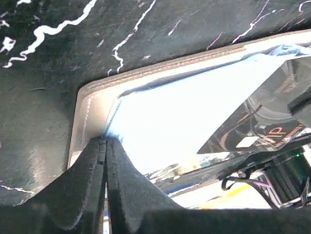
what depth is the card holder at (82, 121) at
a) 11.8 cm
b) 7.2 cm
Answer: a)
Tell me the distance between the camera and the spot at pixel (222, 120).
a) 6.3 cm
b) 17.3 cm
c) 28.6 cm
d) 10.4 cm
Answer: b)
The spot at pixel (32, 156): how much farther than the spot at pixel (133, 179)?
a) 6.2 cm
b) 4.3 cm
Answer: b)
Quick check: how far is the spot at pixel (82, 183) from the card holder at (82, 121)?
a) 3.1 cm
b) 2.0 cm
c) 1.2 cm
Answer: a)
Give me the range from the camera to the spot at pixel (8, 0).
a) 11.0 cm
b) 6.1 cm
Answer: b)
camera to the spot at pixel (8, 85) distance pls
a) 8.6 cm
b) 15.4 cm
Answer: a)
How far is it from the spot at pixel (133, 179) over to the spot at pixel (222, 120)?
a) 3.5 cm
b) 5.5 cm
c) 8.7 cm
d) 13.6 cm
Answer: c)
